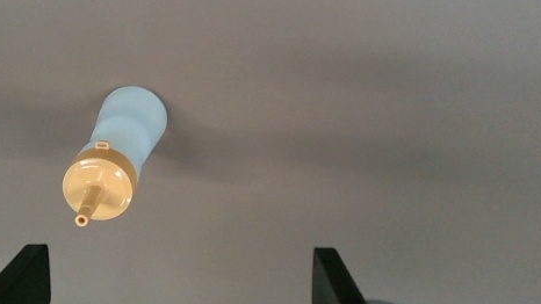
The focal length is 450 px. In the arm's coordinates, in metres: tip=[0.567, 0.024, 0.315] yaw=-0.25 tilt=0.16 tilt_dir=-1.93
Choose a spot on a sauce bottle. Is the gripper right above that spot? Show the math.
Sauce bottle: at (118, 150)
Going straight down, the gripper lands at: (205, 68)
Error right in the picture ≈ -0.063 m
Error up in the picture ≈ -0.032 m
Picture right, in the arm's axes = (cos(yaw), sin(yaw)) = (cos(-0.25), sin(-0.25)) = (0.969, -0.247)
Picture up, in the arm's axes = (-sin(yaw), cos(yaw)) = (0.247, 0.969)
Move = error right × picture right + error up × picture up = -0.063 × (0.969, -0.247) + (-0.032) × (0.247, 0.969) = (-0.069, -0.015) m
Goal = tip + move = (0.567, 0.024) + (-0.069, -0.015) = (0.498, 0.009) m
Distance to move = √((-0.069)² + (-0.015)²) = 0.071 m
Lined up (within 0.02 m)? 0.071 ≥ 0.02, so no
